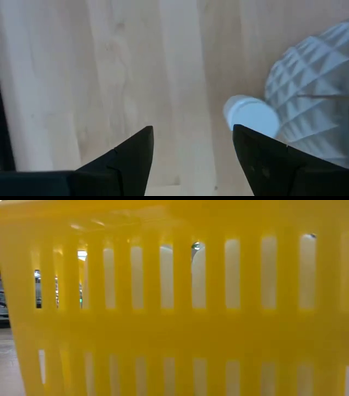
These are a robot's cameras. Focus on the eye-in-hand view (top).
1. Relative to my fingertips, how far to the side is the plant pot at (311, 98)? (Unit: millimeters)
76 millimeters to the right
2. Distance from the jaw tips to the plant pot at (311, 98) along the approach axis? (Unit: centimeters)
0.9 centimeters
